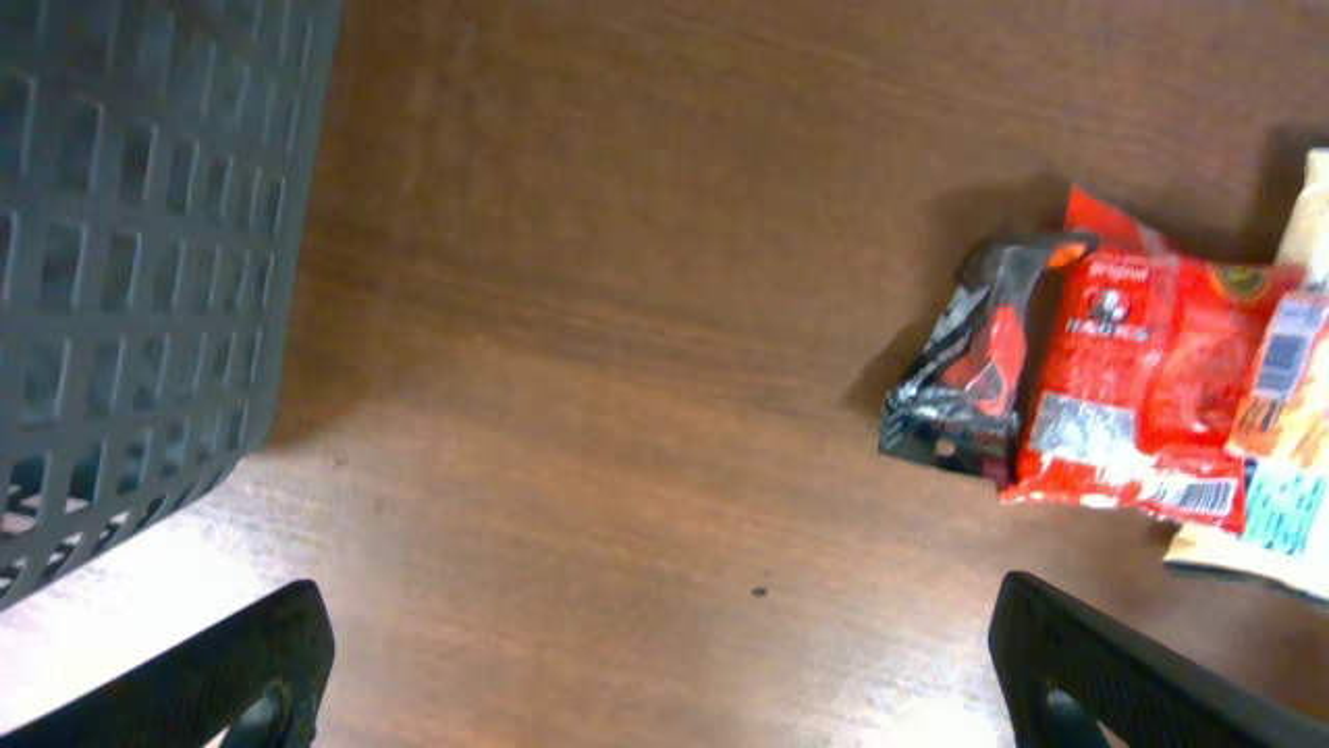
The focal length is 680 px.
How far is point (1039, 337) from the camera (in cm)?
34.9
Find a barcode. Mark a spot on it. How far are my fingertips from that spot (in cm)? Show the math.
Where the fingertips would meet: pixel (660, 614), depth ≈ 9.5 cm
Barcode: pixel (1201, 497), depth ≈ 33.0 cm
Forward = object depth − fingertip depth = 33.0 − 9.5 = 23.5 cm
Right of the fingertips ≈ 26.5 cm
Down from the fingertips ≈ 2.7 cm
Total distance = √(forward² + right² + down²) = √(23.5² + 26.5² + 2.7²) = 35.5 cm
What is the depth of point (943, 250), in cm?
36.0
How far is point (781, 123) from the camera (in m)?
0.36
